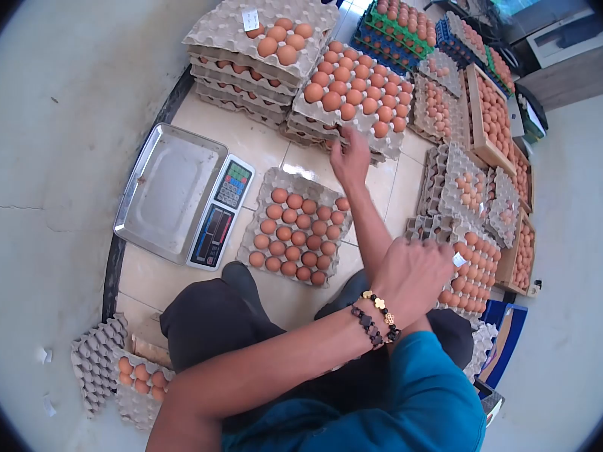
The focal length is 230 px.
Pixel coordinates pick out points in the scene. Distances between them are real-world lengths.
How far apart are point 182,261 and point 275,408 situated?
0.399 metres

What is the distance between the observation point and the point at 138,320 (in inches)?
22.74

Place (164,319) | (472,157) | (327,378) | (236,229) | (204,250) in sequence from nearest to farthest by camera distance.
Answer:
(164,319), (327,378), (204,250), (236,229), (472,157)

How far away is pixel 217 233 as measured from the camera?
60.5 centimetres

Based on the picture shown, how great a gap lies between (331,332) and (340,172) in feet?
1.110

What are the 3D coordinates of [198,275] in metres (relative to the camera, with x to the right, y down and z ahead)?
(-0.300, 0.147, 0.619)

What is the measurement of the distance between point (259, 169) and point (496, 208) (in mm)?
985

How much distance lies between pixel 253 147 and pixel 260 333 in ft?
1.850

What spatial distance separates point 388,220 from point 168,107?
0.830 meters

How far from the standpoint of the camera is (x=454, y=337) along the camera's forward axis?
308mm

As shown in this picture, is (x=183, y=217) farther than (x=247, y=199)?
No

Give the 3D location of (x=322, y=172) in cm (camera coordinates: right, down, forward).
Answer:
(6.7, -17.2, 73.9)

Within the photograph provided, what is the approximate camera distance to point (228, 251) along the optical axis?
64.9 cm

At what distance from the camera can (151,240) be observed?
1.637 feet

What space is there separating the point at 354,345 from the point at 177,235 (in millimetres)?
496

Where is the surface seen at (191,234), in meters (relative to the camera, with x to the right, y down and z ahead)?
(-0.273, 0.023, 0.530)

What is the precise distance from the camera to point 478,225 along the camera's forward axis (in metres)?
0.733

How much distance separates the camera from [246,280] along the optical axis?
2.018ft

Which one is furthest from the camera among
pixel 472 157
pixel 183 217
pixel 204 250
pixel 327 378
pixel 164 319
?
pixel 472 157

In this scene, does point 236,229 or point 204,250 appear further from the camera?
point 236,229

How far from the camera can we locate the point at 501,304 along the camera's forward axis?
0.763 m

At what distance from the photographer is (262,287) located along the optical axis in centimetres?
65.0
